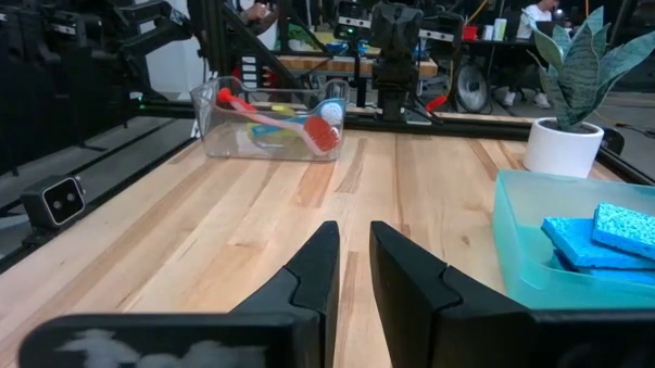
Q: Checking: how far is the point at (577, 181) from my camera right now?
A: Its depth is about 38.9 centimetres.
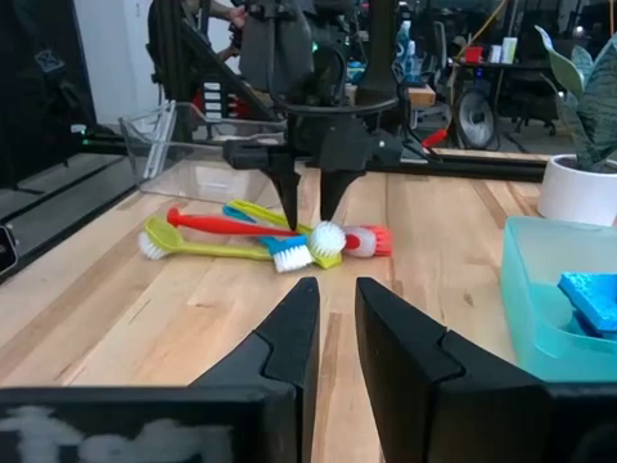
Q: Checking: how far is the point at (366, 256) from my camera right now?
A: Its depth is about 46.6 centimetres.
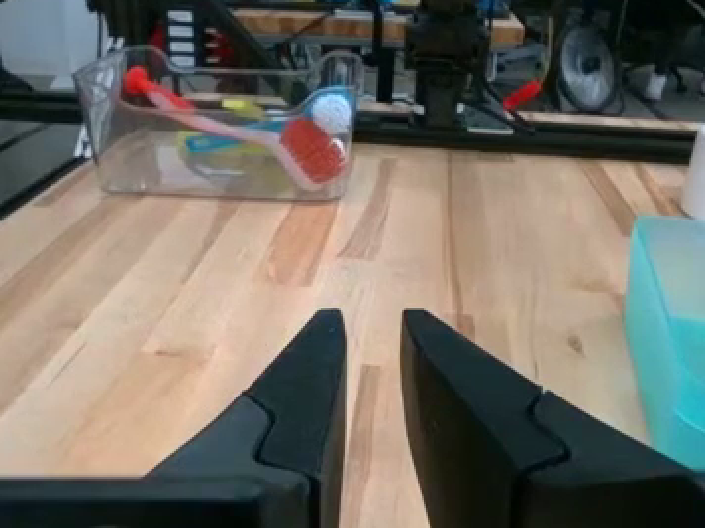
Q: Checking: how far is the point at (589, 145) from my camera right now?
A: Its depth is about 72.6 centimetres.
